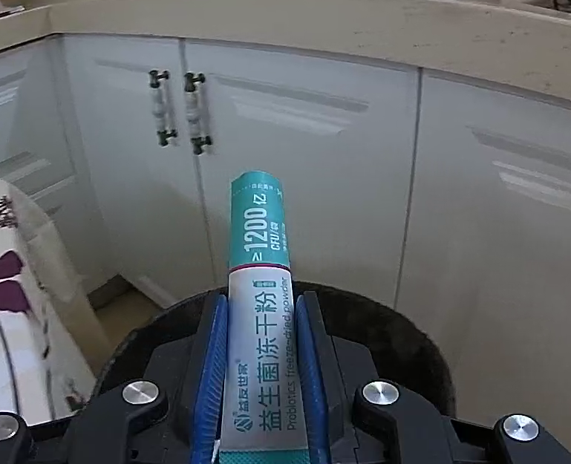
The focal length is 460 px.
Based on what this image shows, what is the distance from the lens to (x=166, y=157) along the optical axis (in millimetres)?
726

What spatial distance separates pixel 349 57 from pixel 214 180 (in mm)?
310

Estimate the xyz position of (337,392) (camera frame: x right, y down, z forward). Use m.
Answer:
(0.010, 0.030, 0.081)

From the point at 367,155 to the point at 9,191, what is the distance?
410 millimetres

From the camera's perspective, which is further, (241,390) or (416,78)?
(416,78)

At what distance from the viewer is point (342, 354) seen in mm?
95

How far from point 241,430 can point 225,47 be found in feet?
1.66

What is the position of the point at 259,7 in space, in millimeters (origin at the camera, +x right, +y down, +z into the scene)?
(-26, -233, 437)

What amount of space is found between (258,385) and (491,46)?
32.0cm

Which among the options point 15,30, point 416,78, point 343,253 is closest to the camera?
point 416,78

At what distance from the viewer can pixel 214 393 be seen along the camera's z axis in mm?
91

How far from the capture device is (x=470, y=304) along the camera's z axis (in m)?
0.48

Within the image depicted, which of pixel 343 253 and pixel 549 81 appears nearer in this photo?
pixel 549 81

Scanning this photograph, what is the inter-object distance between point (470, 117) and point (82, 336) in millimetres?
623

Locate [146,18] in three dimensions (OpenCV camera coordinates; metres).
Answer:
(-0.192, -0.294, 0.565)

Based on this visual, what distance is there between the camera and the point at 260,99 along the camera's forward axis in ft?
1.76

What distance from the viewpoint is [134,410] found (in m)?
0.07

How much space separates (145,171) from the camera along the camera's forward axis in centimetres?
79.1

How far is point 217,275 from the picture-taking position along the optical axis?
80.2cm

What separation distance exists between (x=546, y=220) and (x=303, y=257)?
0.33 metres

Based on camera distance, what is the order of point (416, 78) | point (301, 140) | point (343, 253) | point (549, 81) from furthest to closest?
point (343, 253)
point (301, 140)
point (416, 78)
point (549, 81)

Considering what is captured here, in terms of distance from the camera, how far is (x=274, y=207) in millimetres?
136

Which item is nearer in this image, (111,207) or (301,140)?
(301,140)
